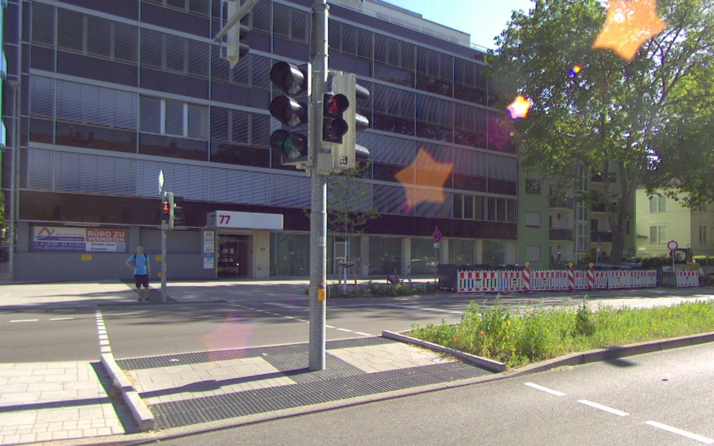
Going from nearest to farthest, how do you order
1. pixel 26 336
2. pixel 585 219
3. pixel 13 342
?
pixel 13 342
pixel 26 336
pixel 585 219

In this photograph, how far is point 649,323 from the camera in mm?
8607

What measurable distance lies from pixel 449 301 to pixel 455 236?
22356 millimetres

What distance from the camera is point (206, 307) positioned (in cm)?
1348

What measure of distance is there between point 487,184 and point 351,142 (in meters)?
34.1

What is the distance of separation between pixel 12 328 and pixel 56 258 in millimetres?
15814

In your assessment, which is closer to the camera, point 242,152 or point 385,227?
point 242,152

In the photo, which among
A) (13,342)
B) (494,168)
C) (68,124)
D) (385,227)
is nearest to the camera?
(13,342)

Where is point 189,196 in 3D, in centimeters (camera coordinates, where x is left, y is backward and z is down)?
(898, -2567, -136)

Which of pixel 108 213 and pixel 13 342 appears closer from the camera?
pixel 13 342

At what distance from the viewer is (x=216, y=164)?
26473 millimetres

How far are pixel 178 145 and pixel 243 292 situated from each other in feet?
36.1

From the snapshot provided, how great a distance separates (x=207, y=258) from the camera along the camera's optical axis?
26.5 meters

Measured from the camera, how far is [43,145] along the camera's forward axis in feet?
72.9

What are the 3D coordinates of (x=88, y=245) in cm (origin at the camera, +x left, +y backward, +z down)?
(1352, -2390, 108)

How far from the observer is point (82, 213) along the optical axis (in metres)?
23.1

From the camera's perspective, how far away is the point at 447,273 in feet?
75.0

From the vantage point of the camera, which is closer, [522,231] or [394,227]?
[394,227]

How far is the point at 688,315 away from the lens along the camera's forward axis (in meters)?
9.80

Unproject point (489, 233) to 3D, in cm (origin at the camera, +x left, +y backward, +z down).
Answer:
(-1052, -3823, 86)

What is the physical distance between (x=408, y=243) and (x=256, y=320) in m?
25.0

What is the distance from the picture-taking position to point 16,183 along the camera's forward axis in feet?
72.3

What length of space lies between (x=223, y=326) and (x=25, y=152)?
731 inches
